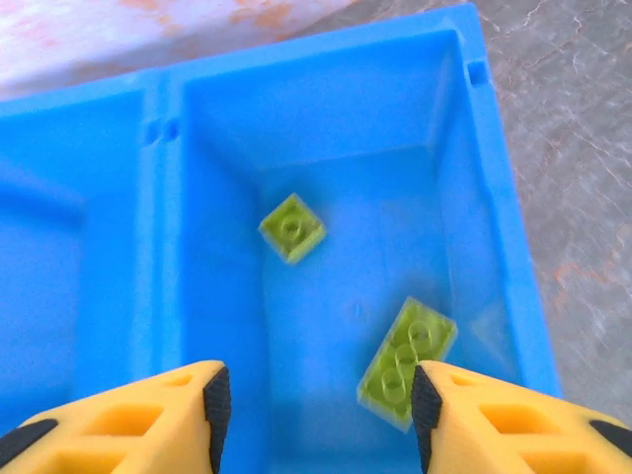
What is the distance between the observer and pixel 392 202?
0.269 m

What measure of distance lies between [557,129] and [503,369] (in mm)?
188

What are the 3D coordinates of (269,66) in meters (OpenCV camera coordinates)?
(-0.025, -0.081, 0.185)

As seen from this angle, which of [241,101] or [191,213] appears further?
[241,101]

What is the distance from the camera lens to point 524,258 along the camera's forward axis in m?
0.143

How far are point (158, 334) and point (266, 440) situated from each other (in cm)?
11.6

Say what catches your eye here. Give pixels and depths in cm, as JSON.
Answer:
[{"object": "square green brick", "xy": [291, 228], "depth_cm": 25.7}, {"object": "long green brick", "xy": [407, 363], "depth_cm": 22.2}]

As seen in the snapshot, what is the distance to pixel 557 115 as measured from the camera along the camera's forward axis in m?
0.266

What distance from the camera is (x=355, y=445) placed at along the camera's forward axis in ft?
0.779

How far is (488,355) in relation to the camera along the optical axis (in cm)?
18.0

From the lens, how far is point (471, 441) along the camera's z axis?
6.0 centimetres

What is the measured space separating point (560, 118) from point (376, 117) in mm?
136

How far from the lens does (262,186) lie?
286mm

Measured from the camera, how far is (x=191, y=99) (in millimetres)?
196

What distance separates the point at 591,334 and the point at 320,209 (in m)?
0.187

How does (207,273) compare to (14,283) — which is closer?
(207,273)

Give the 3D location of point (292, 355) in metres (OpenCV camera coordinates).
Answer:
(-0.018, 0.080, 0.255)

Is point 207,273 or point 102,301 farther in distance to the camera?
point 102,301
